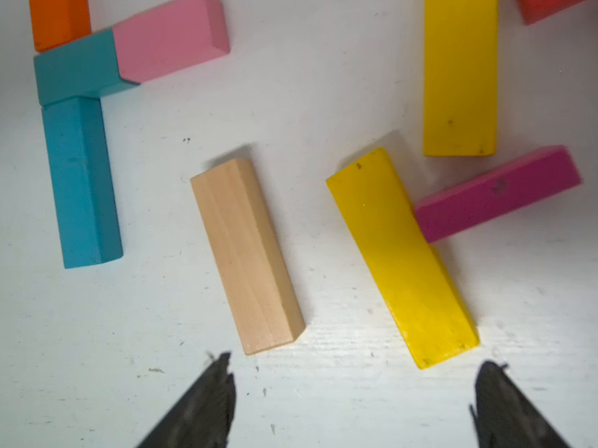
To grab the long teal block at pixel (74, 124), do I steer left or right?
Left, I think.

Give the vertical distance between the gripper's pointing direction and the pink block at pixel (541, 174) in the hand-mounted camera view. Use cm.
Estimate: 2.6cm up.

Estimate the distance between the camera and the pink block at pixel (541, 174). Use cm.
Estimated at 13.6cm.

Find the distance between the long teal block at pixel (74, 124) and the camera. Use cm.
The depth is 20.7cm.

Sideways adjustment for the pink block at pixel (541, 174)? Use cm.
6.8cm right or so.

